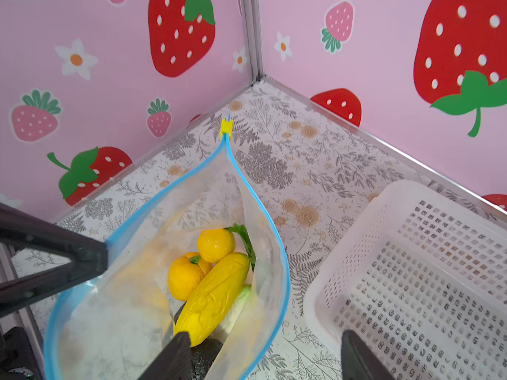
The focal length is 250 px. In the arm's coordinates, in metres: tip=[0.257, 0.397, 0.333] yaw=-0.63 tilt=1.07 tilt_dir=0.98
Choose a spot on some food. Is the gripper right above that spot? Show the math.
Food: pixel (190, 267)
Spot straight below the gripper: (278, 374)
Offset right in the image: about -0.115 m
Offset up in the image: about 0.115 m
Image right, in the arm's axes = (cos(yaw), sin(yaw)) = (cos(-0.63), sin(-0.63)) = (0.808, -0.589)
Image up, in the arm's axes = (-sin(yaw), cos(yaw)) = (0.589, 0.808)
Move = offset right * image right + offset up * image up = -0.115 * (0.808, -0.589) + 0.115 * (0.589, 0.808) = (-0.025, 0.161) m
Goal = tip + move = (0.257, 0.397) + (-0.025, 0.161) = (0.232, 0.558) m
Distance to move = sqrt((-0.025)^2 + 0.161^2) = 0.163 m
Lined up (within 0.02 m)? 0.163 >= 0.02, so no
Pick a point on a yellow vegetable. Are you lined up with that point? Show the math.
Yellow vegetable: pixel (209, 302)
Spot straight below the gripper: (278, 374)
Offset right in the image: about -0.077 m
Offset up in the image: about 0.067 m
Image right, in the arm's axes = (cos(yaw), sin(yaw)) = (cos(-0.63), sin(-0.63)) = (0.808, -0.589)
Image up, in the arm's axes = (-sin(yaw), cos(yaw)) = (0.589, 0.808)
Move = offset right * image right + offset up * image up = -0.077 * (0.808, -0.589) + 0.067 * (0.589, 0.808) = (-0.023, 0.099) m
Goal = tip + move = (0.257, 0.397) + (-0.023, 0.099) = (0.234, 0.496) m
Distance to move = sqrt((-0.023)^2 + 0.099^2) = 0.102 m
Lined up (within 0.02 m)? 0.102 >= 0.02, so no
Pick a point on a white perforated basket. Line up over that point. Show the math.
White perforated basket: pixel (488, 326)
Spot straight below the gripper: (278, 374)
Offset right in the image: about 0.319 m
Offset up in the image: about 0.053 m
Image right, in the arm's axes = (cos(yaw), sin(yaw)) = (cos(-0.63), sin(-0.63)) = (0.808, -0.589)
Image up, in the arm's axes = (-sin(yaw), cos(yaw)) = (0.589, 0.808)
Move = offset right * image right + offset up * image up = 0.319 * (0.808, -0.589) + 0.053 * (0.589, 0.808) = (0.289, -0.145) m
Goal = tip + move = (0.257, 0.397) + (0.289, -0.145) = (0.546, 0.252) m
Distance to move = sqrt(0.289^2 + (-0.145)^2) = 0.323 m
Lined up before the move (within 0.02 m)? 0.323 >= 0.02, so no
